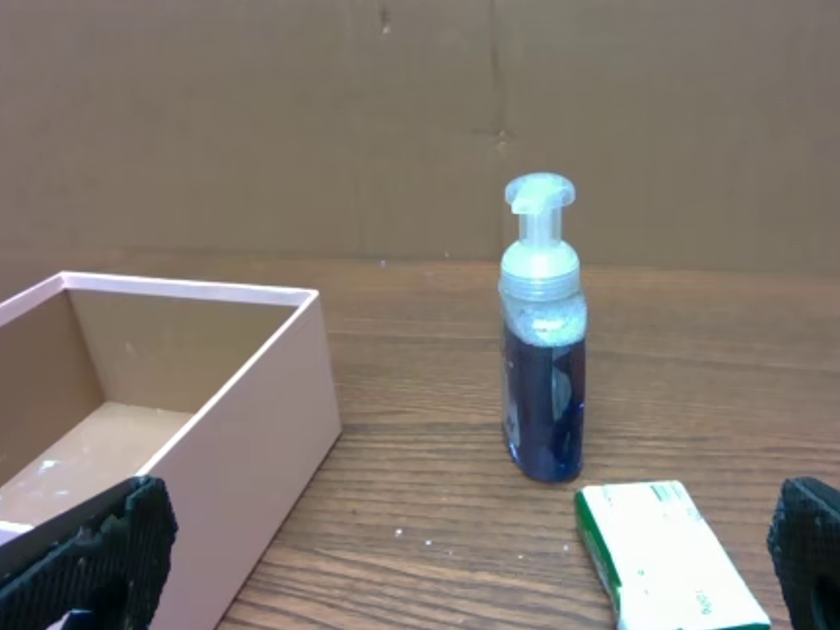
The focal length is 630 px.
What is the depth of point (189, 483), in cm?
25.6
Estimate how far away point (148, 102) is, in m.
0.65
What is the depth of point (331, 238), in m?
0.68
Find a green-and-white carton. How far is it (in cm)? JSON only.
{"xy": [673, 584], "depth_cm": 26.0}
